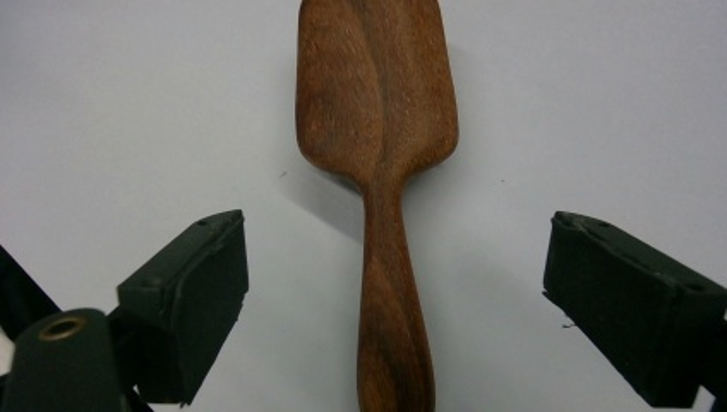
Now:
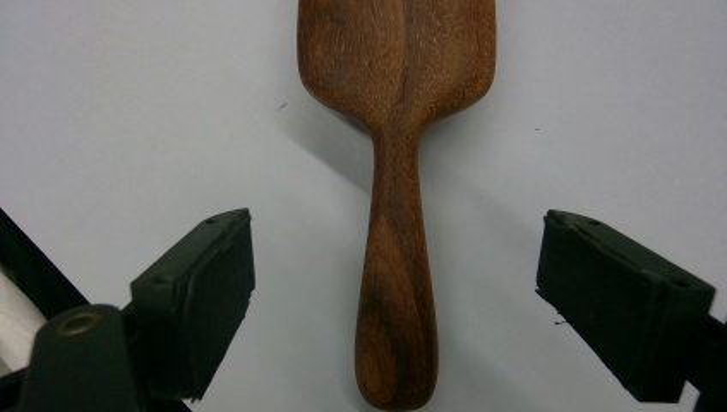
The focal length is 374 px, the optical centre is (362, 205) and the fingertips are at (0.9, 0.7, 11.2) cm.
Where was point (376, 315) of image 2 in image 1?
[374, 343]
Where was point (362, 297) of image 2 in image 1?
[361, 330]
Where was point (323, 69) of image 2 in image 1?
[317, 140]
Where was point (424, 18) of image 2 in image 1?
[397, 96]
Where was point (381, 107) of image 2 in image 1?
[367, 166]
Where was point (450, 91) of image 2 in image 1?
[423, 151]
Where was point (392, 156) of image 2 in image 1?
[379, 205]
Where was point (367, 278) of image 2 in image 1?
[364, 312]
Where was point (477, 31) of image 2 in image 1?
[440, 104]
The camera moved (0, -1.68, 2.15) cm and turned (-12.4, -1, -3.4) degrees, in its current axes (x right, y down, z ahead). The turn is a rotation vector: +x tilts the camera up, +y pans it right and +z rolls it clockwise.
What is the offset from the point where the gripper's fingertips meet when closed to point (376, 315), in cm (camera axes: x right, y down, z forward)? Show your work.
Match in image 1: (374, 343)
Lens distortion: small
Corrected for the turn = (374, 343) rotated by (12.4, 1, 3.4) degrees = (374, 257)
Parallax in y = 257 - 315 = -58 px
Pixels from centre = 257 - 205 = 52 px
Depth = (focal length * move down - pixels from centre * move ahead) / parallax = (374 * (-1.68) - 52 * 2.15) / (-58) = (-628.32 - 111.8) / (-58) = -740.12 / (-58) = 12.8 cm
Right of the camera = (x - centre x) * depth / focal length = (376 - 362) * 12.8 / 374 = 0.5 cm
Down from the camera = (y - centre y) * depth / focal length = (315 - 205) * 12.8 / 374 = 3.8 cm
From the fingertips = (right, down, depth) - fingertips = (0.5, 3.8, 12.8) - (0.9, 0.7, 11.2) = (-0.4, 3.1, 1.6) cm
If I closed now, would that point be between the fingertips? no
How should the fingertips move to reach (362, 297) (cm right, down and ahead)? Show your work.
Match in image 1: (361, 330)
Lens distortion: small
Corrected for the turn = (361, 330) rotated by (12.4, 1, 3.4) degrees = (363, 245)
Parallax in y = 245 - 297 = -52 px
Pixels from centre = 245 - 205 = 40 px
Depth = (focal length * move down - pixels from centre * move ahead) / parallax = (374 * (-1.68) - 40 * 2.15) / (-52) = (-628.32 - 86) / (-52) = -714.32 / (-52) = 13.7 cm
Right of the camera = (x - centre x) * depth / focal length = (362 - 362) * 13.7 / 374 = 0.0 cm
Down from the camera = (y - centre y) * depth / focal length = (297 - 205) * 13.7 / 374 = 3.4 cm
From the fingertips = (right, down, depth) - fingertips = (0.0, 3.4, 13.7) - (0.9, 0.7, 11.2) = (-0.9, 2.7, 2.5) cm
If I closed now, would that point be between the fingertips? no
